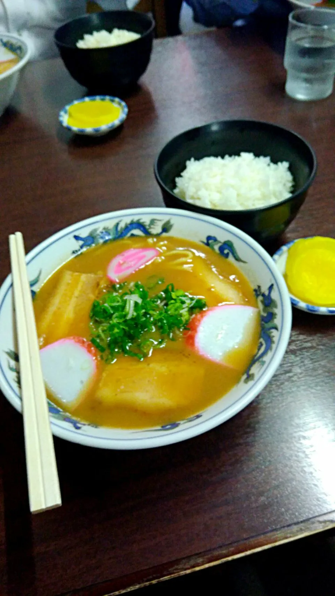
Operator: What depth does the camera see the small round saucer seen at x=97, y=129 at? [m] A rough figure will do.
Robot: 0.74 m.
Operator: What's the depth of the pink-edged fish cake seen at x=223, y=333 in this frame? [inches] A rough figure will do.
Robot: 18 in.
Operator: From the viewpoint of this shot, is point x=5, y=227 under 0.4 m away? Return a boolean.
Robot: False
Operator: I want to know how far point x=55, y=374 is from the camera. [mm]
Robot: 455 mm.
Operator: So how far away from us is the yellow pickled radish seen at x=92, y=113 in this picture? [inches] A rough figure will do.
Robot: 31 in.
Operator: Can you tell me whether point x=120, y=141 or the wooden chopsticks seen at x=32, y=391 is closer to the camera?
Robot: The wooden chopsticks seen at x=32, y=391.
